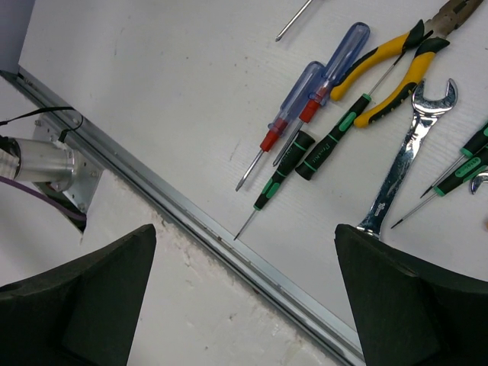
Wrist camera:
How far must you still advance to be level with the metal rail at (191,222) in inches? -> 5.6in
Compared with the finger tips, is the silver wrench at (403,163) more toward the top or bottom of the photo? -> top
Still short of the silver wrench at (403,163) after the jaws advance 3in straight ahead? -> yes
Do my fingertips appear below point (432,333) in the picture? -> no
